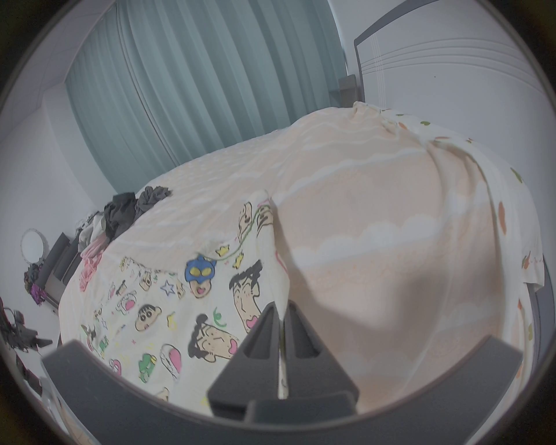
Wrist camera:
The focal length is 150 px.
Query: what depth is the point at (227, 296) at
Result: 13.2 cm
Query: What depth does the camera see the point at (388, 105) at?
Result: 41.3 cm
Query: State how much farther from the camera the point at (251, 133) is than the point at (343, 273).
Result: 104.9 cm
